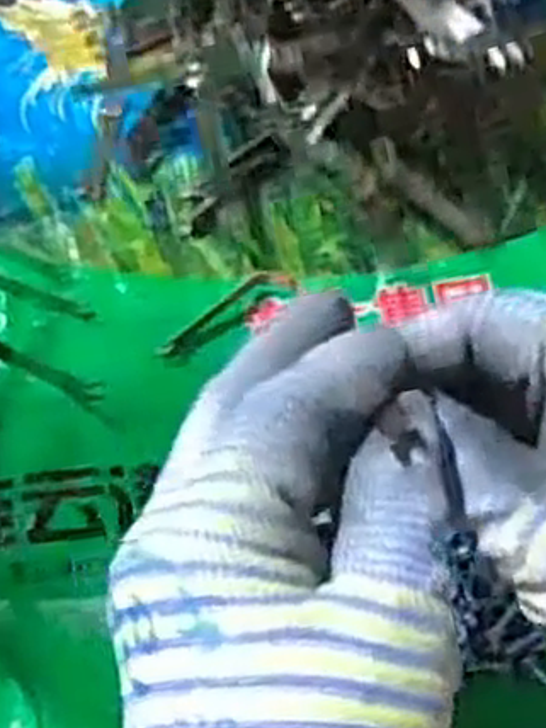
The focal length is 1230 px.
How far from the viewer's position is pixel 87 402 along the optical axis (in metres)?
0.425

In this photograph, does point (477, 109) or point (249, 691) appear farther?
point (477, 109)

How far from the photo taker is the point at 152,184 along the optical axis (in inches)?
18.64

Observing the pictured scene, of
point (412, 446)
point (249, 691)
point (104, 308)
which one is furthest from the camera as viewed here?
point (104, 308)

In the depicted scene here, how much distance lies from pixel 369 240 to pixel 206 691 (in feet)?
0.833

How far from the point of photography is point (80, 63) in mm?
499

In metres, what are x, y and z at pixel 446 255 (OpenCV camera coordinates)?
(0.064, -0.041, 0.461)

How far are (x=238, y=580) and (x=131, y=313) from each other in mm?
214

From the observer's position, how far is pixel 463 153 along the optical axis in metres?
0.479

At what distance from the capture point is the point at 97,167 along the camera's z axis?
47.6 centimetres

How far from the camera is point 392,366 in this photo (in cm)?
28.7

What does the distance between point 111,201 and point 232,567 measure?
9.95 inches

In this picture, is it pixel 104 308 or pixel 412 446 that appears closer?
pixel 412 446

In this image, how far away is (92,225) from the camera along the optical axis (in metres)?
0.463

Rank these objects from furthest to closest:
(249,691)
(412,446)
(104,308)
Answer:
(104,308)
(412,446)
(249,691)

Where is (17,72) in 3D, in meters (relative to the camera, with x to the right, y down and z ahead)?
(-0.104, -0.119, 0.496)

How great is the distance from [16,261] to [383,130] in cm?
14.5

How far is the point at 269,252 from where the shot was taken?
46.3cm

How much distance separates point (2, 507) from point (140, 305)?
0.306ft

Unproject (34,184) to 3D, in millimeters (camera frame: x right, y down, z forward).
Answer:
(-91, -69, 468)

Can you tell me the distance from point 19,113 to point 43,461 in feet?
0.511

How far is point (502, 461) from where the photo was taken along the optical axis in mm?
292
